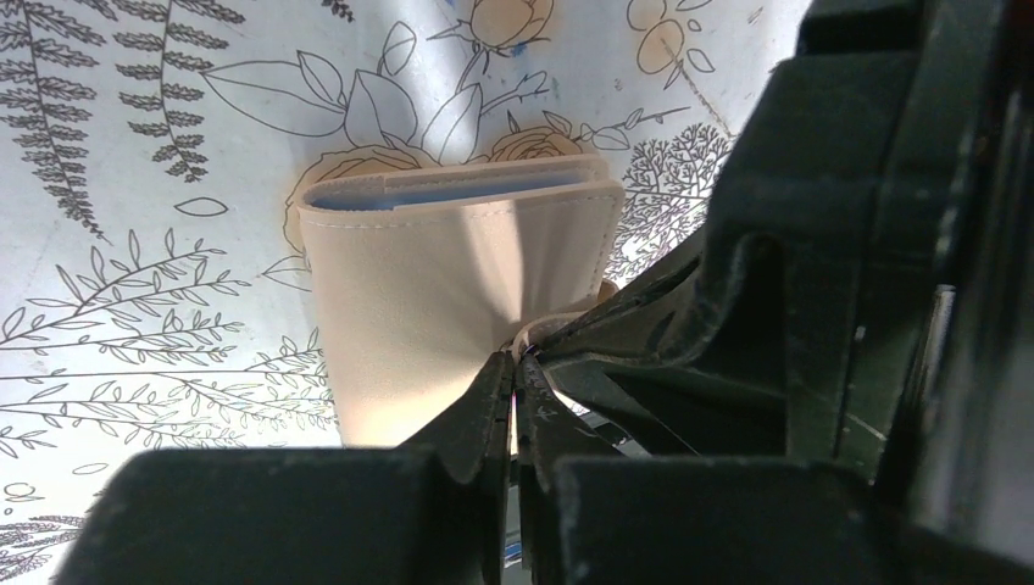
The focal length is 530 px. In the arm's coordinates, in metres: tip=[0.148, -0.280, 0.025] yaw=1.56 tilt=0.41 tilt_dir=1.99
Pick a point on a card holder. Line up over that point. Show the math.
Card holder: at (457, 250)
Spot straight below the gripper: (490, 322)
Error right in the picture ~ -0.012 m
Error up in the picture ~ 0.042 m
Picture right, in the arm's axes = (cos(yaw), sin(yaw)) = (cos(1.56), sin(1.56)) = (0.011, 1.000)
Picture up, in the arm's axes = (-sin(yaw), cos(yaw)) = (-1.000, 0.011)
Move = error right * picture right + error up * picture up = -0.012 * (0.011, 1.000) + 0.042 * (-1.000, 0.011) = (-0.042, -0.012) m
Target = tip + move = (0.148, -0.280) + (-0.042, -0.012) = (0.106, -0.292) m
Distance to move = sqrt((-0.042)**2 + (-0.012)**2) = 0.044 m
Lined up to begin with (within 0.02 m)? 0.044 >= 0.02, so no
